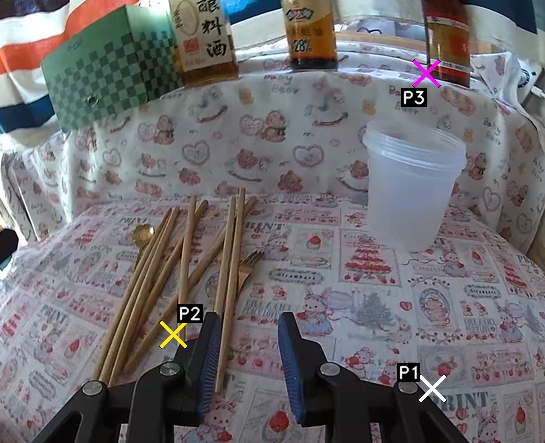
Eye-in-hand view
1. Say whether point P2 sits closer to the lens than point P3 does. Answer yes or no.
yes
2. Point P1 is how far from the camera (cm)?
approx. 11.6 centimetres
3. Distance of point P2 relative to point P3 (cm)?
approx. 43.5 centimetres
